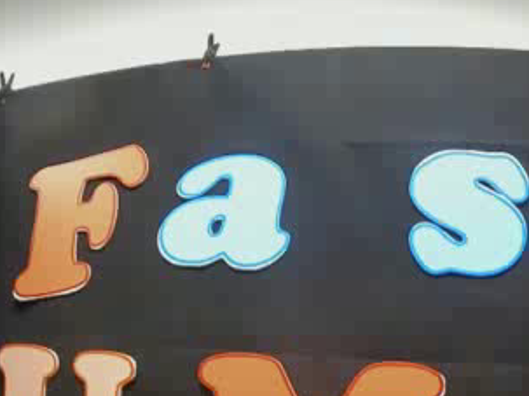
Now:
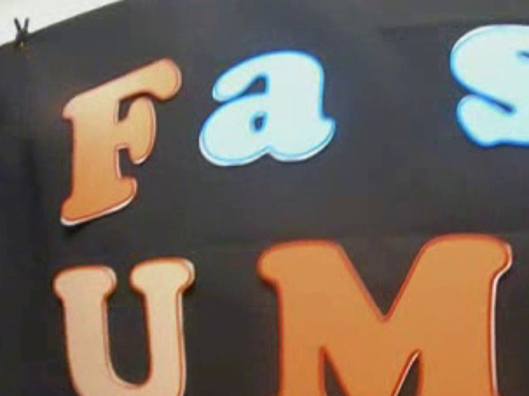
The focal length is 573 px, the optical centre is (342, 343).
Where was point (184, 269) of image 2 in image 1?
[126, 364]
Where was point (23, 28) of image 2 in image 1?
[7, 84]
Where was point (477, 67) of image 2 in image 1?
[434, 192]
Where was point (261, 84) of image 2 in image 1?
[224, 186]
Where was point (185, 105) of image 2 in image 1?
[149, 196]
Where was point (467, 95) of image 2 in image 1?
[421, 220]
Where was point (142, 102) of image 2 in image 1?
[107, 185]
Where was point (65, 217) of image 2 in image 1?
[17, 291]
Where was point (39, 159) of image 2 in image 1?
[0, 225]
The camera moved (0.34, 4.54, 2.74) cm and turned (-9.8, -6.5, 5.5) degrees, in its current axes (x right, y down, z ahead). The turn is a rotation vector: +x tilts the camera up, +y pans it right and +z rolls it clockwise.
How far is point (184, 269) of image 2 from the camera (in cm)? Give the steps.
In image 1: (126, 364)
Lens distortion: too large to triangulate
Estimated depth ≈ 92.5 cm
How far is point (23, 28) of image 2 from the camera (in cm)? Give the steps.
In image 1: (7, 84)
Lens distortion: too large to triangulate
Estimated depth ≈ 108.1 cm
